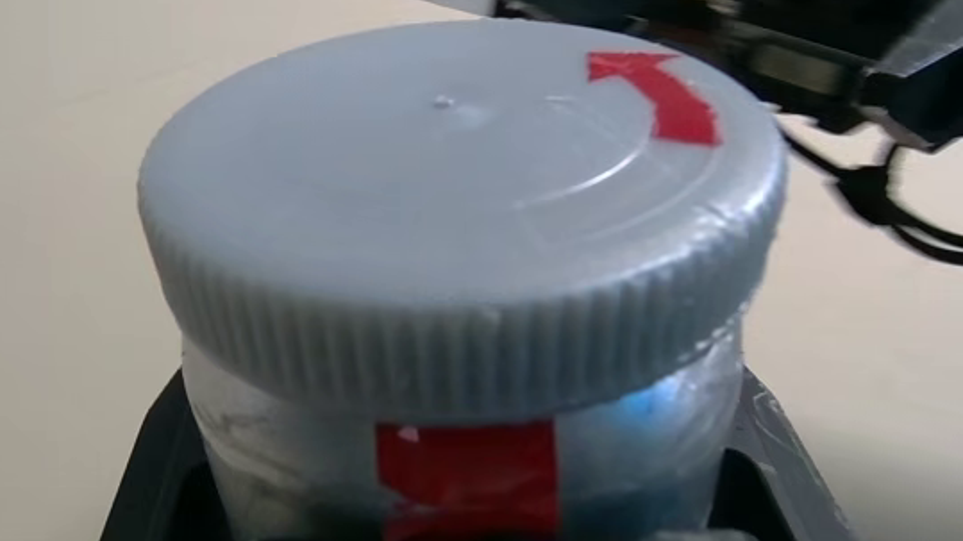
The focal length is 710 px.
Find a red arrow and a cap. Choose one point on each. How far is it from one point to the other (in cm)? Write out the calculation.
Red arrow: pixel (683, 118), depth ≈ 6.8 cm
Cap: pixel (488, 220), depth ≈ 5.6 cm
Gap in the image plane ≈ 2.3 cm
Depth gap = 6.8 - 5.6 = 1.2 cm
Straight-line distance = sqrt(gap in the image plane^2 + depth gap^2) = sqrt(2.3^2 + 1.2^2) = 2.6 cm
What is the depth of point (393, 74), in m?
0.079
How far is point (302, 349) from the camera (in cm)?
5.5
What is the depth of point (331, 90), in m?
0.077
